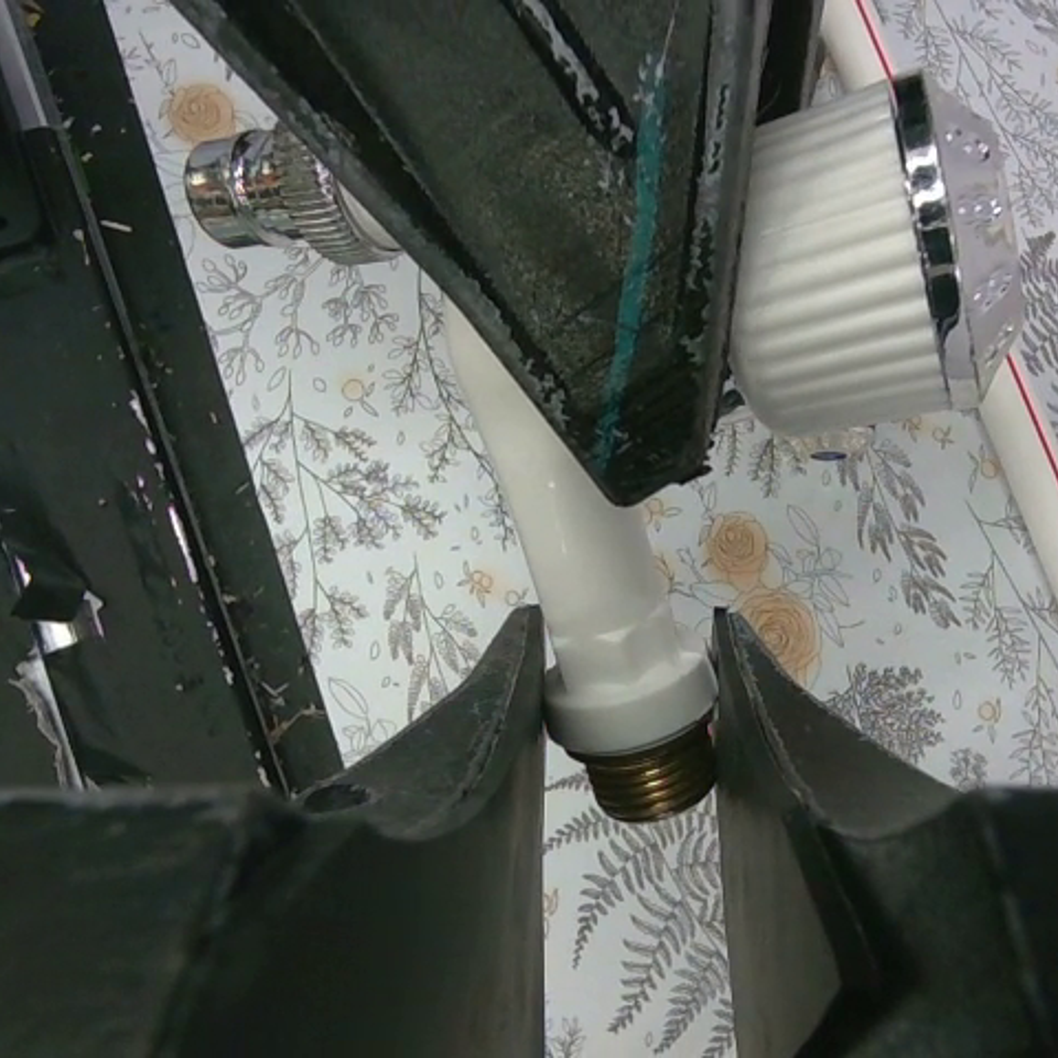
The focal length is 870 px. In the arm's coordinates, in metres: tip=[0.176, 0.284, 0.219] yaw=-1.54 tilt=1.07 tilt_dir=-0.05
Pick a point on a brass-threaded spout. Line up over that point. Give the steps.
Brass-threaded spout: at (662, 781)
Spot straight below the gripper: (634, 633)
Offset right in the picture ≈ 0.000 m
Offset up in the picture ≈ -0.022 m
Picture right, in the arm's axes = (cos(yaw), sin(yaw)) = (cos(-1.54), sin(-1.54)) = (0.031, -1.000)
Picture up, in the arm's axes = (-sin(yaw), cos(yaw)) = (1.000, 0.031)
Move = offset right × picture right + offset up × picture up = 0.000 × (0.031, -1.000) + (-0.022) × (1.000, 0.031) = (-0.022, -0.001) m
New position = tip + move = (0.176, 0.284) + (-0.022, -0.001) = (0.154, 0.283) m
Length of the move = √((-0.022)² + (-0.001)²) = 0.022 m
Lined up to begin with (within 0.02 m)? 0.022 ≥ 0.02, so no
